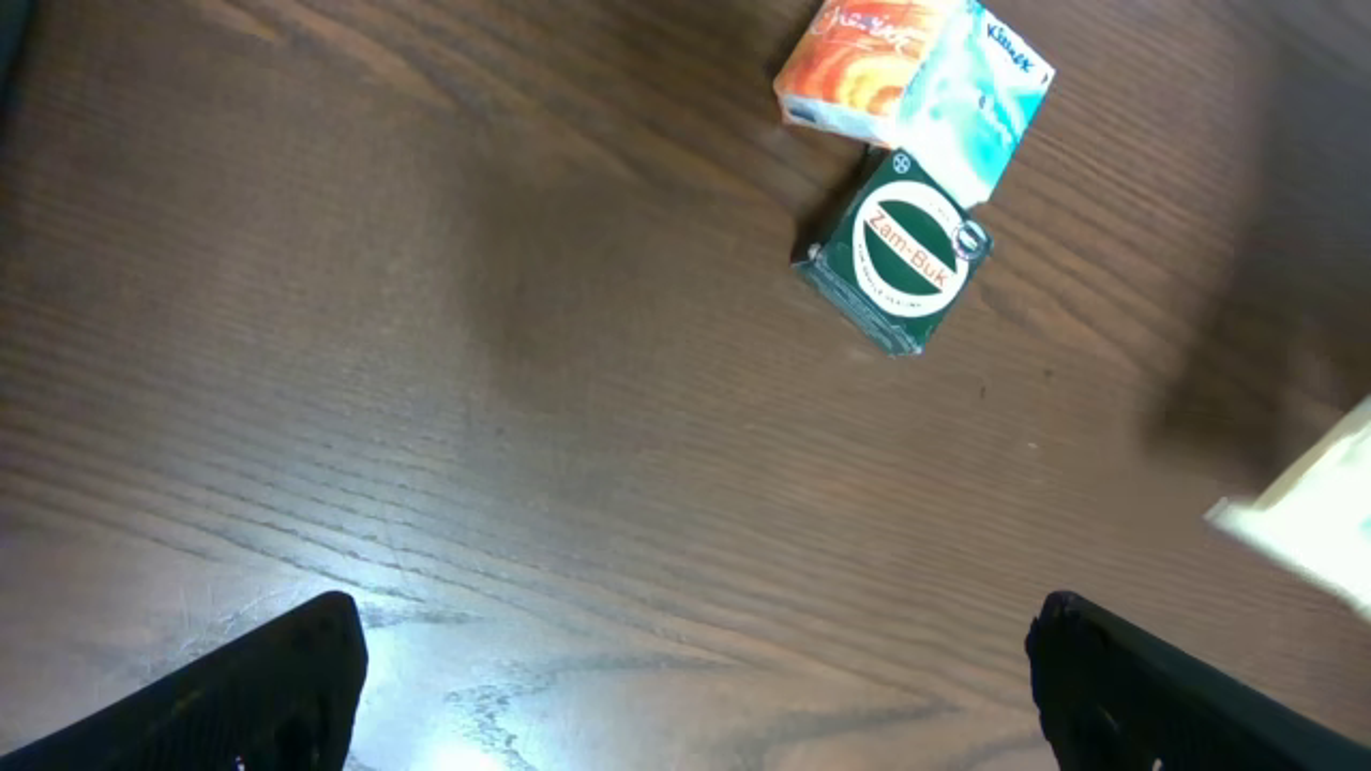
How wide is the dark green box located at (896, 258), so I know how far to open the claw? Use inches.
2.4 inches
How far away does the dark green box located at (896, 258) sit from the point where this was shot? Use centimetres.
28.5 centimetres
